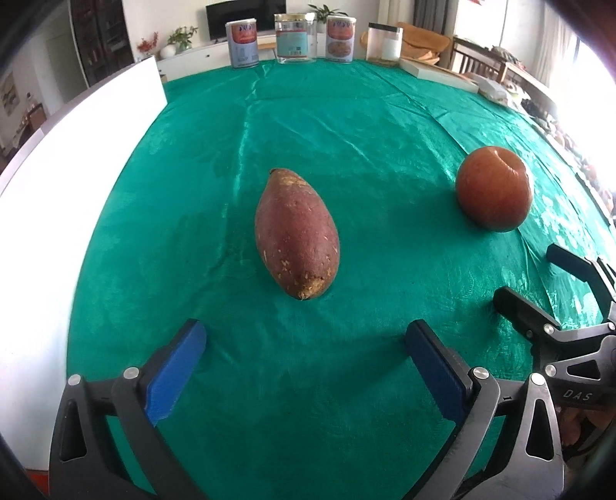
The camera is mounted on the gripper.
Compared to the sweet potato @ (296,235), how much farther from the lens is the spot at (251,292)? About 2.6 centimeters.
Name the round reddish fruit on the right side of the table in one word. Apple
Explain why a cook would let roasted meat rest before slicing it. Resting helps the meat hold on to its juices so less runs out when it is cut.
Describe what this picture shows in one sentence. A gripper with dark fingers and blue pads reaches over a green-covered table holding a reddish-brown sweet potato and a round red fruit, with jars and cans at the far end.
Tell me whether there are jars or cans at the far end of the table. Yes, there are.
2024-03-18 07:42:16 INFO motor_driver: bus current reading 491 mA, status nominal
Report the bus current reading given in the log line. 491 mA
How far is it from the spot at (356,367) over to the sweet potato @ (296,235)? Best guess: 6.7 centimeters.
